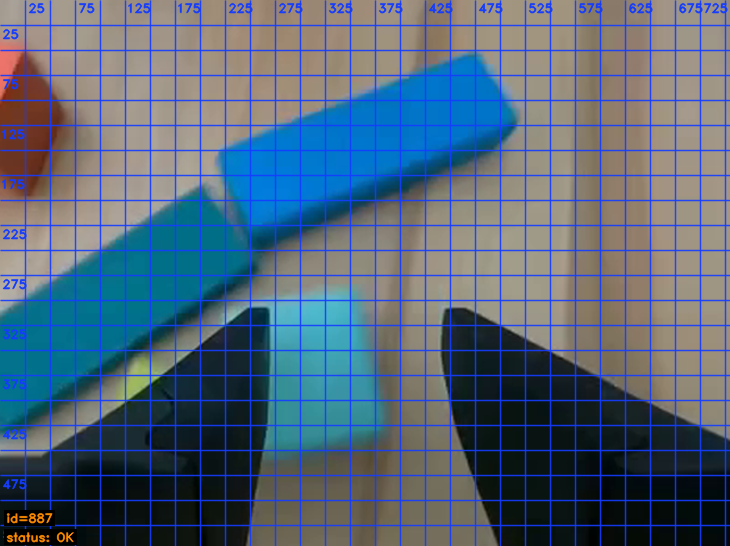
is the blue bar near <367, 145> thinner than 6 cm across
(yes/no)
yes
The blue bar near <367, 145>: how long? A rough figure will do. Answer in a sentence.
I'd guess 8 cm.
